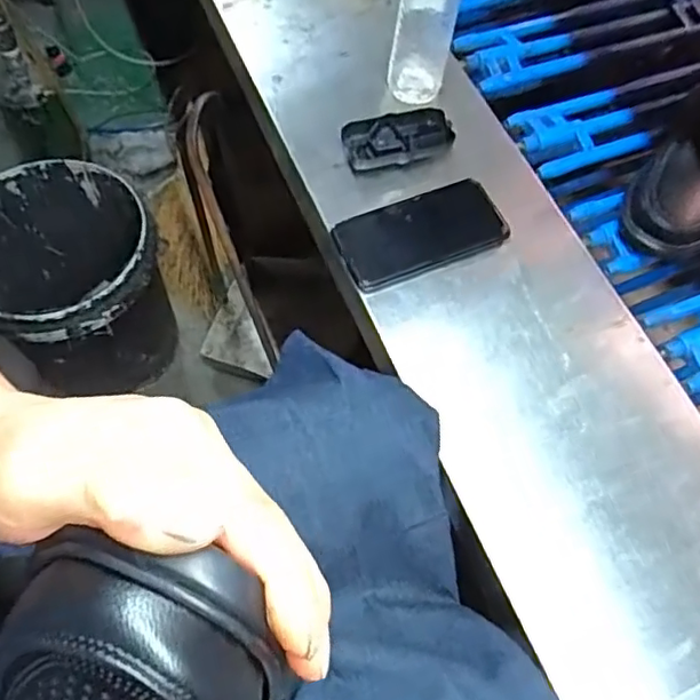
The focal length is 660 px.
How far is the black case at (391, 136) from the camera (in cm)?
67.7
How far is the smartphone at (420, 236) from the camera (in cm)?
63.7
